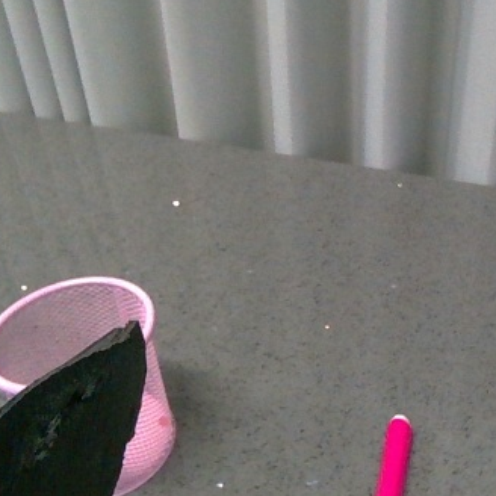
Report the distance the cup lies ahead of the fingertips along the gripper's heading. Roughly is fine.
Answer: 8 in.
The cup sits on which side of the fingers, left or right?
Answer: Left.
